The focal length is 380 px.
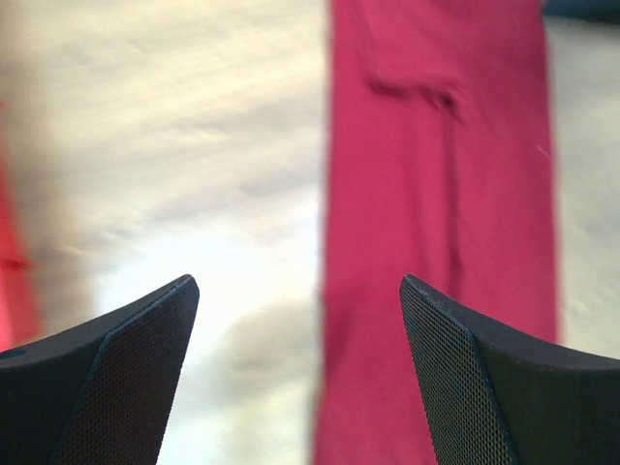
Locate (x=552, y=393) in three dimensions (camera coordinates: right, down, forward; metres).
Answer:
(0.036, 0.023, 0.056)

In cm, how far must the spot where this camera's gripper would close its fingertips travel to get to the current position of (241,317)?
19.7

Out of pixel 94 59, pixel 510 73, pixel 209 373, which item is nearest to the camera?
pixel 209 373

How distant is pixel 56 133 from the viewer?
337 millimetres

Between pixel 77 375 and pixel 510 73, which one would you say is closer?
pixel 77 375

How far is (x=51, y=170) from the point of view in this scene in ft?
1.087

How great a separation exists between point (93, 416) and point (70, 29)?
1.332 feet

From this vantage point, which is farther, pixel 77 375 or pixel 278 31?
pixel 278 31

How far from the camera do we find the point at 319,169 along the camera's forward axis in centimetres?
36.5

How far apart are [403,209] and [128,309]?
0.976 ft

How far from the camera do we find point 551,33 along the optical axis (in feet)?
1.424

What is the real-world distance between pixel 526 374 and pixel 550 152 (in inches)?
16.60

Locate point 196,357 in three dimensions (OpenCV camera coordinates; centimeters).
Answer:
(-9.9, 10.2, 32.0)

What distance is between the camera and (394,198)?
366 millimetres

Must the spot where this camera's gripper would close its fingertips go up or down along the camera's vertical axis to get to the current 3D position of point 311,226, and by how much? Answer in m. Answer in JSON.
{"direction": "up", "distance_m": 0.029}

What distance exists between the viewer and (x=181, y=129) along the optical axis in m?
0.354

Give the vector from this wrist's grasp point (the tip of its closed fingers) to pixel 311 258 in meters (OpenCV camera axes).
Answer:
(0.005, 0.001, 0.200)

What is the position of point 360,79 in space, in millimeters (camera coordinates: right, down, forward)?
(49, -161, 387)

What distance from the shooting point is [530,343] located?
3.20 inches

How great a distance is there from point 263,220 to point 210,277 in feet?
0.229

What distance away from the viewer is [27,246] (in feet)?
1.041

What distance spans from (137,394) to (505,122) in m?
0.424

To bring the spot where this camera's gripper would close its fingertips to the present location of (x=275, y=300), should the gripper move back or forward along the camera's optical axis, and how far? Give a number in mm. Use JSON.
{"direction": "forward", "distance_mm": 189}

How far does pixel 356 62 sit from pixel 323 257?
0.677 ft

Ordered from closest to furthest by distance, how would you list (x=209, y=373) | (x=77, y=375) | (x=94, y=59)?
(x=77, y=375), (x=209, y=373), (x=94, y=59)

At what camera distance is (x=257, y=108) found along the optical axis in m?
0.368
